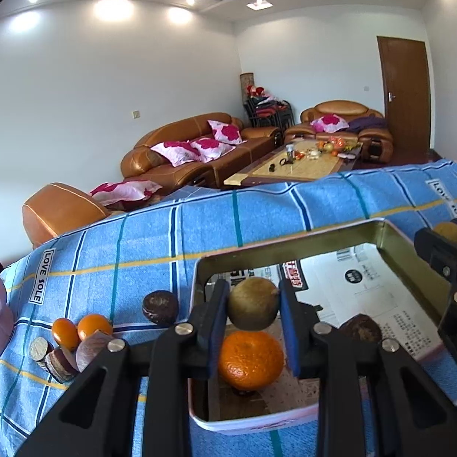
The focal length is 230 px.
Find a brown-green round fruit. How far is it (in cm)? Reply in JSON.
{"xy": [252, 303], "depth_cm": 10.1}
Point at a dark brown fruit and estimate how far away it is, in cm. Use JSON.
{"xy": [361, 327], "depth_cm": 13.7}
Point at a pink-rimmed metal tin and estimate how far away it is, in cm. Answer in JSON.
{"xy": [404, 242], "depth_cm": 18.3}
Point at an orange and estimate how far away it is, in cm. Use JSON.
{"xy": [249, 359], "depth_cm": 12.6}
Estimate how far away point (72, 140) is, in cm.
153.7
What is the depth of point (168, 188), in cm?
170.8
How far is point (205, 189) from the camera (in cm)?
139.1
